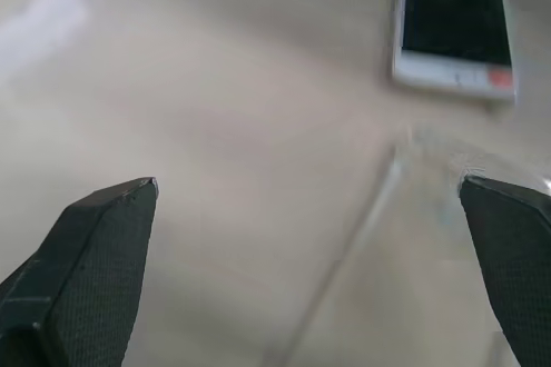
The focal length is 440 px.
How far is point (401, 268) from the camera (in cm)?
14.4
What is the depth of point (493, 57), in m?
0.20
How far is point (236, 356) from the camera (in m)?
0.13
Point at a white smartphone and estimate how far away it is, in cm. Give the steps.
Pixel: (451, 48)
Edges: (395, 16), (505, 22)
Apparent size = sqrt((505 - 395)^2 + (22 - 16)^2) = 110 px
Physical size ≈ 5.2 cm
Depth = focal length * physical size / apparent size = 440 * 5.2 / 110 = 20.8 cm
